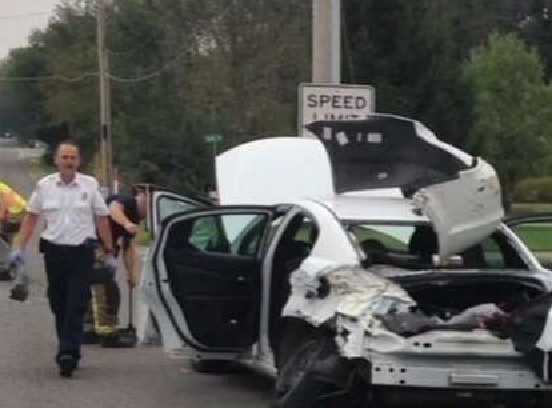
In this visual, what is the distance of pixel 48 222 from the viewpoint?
484 inches

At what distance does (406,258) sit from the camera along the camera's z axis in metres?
11.3

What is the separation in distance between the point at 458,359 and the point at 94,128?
58.3m

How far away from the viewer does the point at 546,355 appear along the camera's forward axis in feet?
31.4

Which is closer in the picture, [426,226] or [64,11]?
[426,226]

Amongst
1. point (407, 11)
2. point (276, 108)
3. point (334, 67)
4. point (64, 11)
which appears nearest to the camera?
point (334, 67)

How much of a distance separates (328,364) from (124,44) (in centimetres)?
4697

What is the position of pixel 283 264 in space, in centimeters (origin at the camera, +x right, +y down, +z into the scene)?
(5, 44, 1123)

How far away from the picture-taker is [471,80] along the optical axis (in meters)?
38.2

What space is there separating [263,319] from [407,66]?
2179 centimetres

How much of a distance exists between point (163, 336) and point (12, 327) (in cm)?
482

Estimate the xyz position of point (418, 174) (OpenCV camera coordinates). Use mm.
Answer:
(1028, -217, 11265)

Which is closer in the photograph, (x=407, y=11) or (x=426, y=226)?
(x=426, y=226)

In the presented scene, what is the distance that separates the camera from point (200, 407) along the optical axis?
10.9 m

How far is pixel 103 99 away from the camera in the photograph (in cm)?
4992

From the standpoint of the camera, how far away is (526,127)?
57622 mm

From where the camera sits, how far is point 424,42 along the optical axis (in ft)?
107

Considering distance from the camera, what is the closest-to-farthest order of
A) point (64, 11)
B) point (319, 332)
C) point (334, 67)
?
point (319, 332)
point (334, 67)
point (64, 11)

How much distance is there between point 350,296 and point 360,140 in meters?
1.90

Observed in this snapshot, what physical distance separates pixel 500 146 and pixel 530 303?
4795 cm

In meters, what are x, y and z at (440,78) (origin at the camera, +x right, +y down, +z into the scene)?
(3.51, -2.69, 33.13)

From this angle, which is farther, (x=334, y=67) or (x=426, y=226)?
(x=334, y=67)

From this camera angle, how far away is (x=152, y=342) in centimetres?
1206
